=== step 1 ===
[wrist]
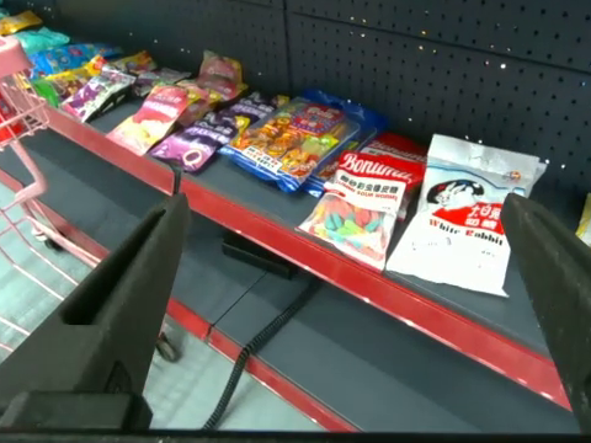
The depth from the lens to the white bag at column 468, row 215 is 50.6 centimetres.
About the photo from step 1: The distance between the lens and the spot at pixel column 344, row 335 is 89.1 centimetres.
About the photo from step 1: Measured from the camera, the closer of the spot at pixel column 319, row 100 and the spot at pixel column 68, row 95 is the spot at pixel column 319, row 100.
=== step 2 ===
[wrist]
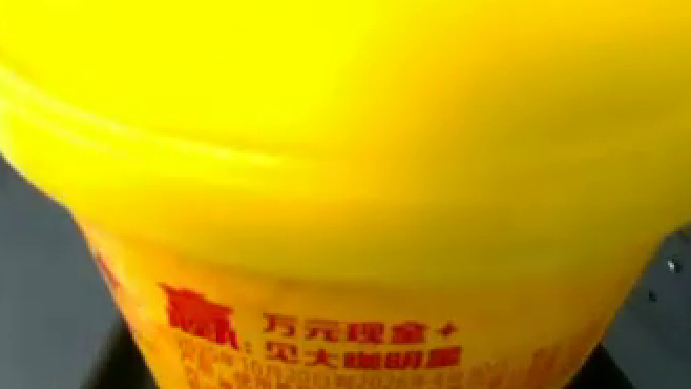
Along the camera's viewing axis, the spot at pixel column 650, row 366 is 32.3 centimetres out.
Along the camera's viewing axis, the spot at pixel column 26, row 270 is 31.4 centimetres out.
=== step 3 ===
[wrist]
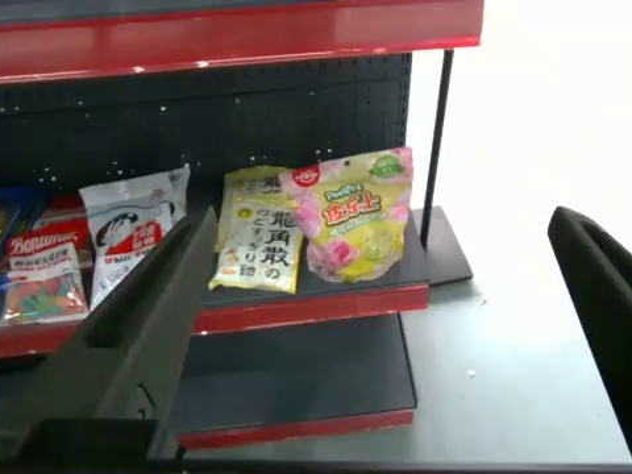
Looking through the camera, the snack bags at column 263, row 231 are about 71.8 centimetres away.
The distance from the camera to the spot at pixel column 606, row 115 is 163.1 centimetres.
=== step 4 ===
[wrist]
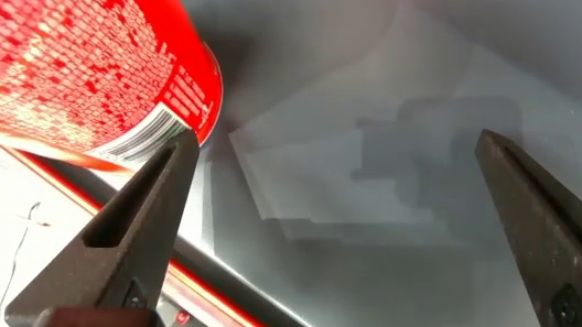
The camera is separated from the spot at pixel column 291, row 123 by 15.0 centimetres.
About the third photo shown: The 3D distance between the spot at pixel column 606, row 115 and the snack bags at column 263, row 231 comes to 160.6 centimetres.
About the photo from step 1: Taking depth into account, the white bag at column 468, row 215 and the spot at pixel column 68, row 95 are 82.1 centimetres apart.
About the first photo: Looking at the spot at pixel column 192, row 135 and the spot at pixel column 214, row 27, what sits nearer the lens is the spot at pixel column 192, row 135.
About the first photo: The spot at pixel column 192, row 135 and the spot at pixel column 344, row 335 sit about 52.4 centimetres from each other.
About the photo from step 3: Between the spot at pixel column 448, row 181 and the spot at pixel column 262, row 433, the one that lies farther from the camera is the spot at pixel column 448, row 181.
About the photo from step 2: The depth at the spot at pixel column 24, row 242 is 32.4 centimetres.
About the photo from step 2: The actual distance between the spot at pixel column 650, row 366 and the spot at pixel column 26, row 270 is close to 29.2 centimetres.
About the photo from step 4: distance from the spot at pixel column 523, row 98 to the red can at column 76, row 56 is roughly 16.3 centimetres
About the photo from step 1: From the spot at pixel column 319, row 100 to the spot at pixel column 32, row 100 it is 43.9 centimetres.
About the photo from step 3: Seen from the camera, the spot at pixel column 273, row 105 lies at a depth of 74.8 centimetres.
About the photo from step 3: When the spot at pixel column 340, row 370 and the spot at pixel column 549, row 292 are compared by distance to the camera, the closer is the spot at pixel column 340, row 370.
